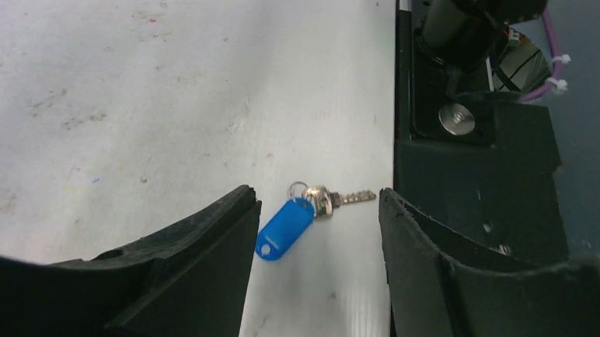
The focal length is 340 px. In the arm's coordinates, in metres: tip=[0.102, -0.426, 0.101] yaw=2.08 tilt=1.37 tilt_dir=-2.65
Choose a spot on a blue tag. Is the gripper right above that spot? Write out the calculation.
Blue tag: at (284, 228)
Where the gripper would land: (305, 239)
Error right in the image ≈ -0.014 m
Error up in the image ≈ 0.006 m
Image right, in the arm's axes = (cos(yaw), sin(yaw)) = (cos(2.08), sin(2.08)) = (-0.487, 0.873)
Image up, in the arm's axes = (-sin(yaw), cos(yaw)) = (-0.873, -0.487)
Move = error right × image right + error up × image up = -0.014 × (-0.487, 0.873) + 0.006 × (-0.873, -0.487) = (0.002, -0.015) m
New position = tip + move = (0.102, -0.426) + (0.002, -0.015) = (0.104, -0.441) m
Distance to move = √(0.002² + (-0.015)²) = 0.015 m
Lined up (within 0.02 m)? 0.015 < 0.02, so yes
